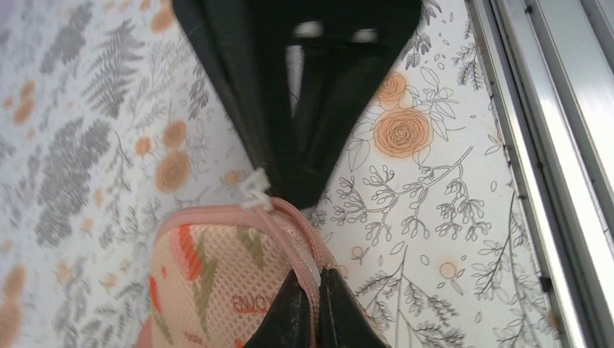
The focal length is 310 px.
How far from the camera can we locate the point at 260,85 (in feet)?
0.261

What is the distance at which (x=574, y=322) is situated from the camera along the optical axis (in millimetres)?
156

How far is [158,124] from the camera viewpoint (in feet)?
1.040

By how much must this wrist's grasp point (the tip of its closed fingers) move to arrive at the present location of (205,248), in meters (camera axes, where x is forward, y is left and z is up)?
(0.029, 0.042, 0.005)

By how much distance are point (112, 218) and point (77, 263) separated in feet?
0.171

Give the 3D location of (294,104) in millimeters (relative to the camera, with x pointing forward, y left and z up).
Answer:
(87, 4, 19)

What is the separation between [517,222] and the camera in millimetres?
179

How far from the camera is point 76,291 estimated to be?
0.913 feet

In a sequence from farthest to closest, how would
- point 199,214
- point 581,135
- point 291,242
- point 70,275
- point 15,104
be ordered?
point 15,104
point 70,275
point 581,135
point 199,214
point 291,242

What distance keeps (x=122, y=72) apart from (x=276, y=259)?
373 mm

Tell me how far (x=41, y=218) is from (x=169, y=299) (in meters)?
0.285

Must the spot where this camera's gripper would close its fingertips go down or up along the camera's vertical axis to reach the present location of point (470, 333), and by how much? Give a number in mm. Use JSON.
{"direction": "down", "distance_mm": 53}

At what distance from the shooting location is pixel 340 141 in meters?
0.111

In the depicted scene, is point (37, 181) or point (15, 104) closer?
point (37, 181)

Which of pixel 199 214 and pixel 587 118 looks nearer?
pixel 199 214

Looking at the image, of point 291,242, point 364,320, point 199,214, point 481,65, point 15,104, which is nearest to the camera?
point 364,320

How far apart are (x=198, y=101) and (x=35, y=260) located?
0.754ft

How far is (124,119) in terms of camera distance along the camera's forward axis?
1.114 feet

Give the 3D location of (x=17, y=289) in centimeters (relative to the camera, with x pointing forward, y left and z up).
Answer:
(30.5, 28.5, -11.4)

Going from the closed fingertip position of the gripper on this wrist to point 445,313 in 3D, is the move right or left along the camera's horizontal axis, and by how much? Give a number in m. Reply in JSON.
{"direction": "right", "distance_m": 0.076}

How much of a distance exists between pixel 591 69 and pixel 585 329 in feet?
0.489

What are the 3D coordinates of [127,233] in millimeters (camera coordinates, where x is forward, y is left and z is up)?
(280, 163, -54)

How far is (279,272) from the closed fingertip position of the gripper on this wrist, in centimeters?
1.4

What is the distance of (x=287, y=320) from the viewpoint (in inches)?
2.46

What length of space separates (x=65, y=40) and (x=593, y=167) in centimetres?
61.4

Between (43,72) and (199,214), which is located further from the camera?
(43,72)

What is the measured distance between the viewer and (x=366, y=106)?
0.107 metres
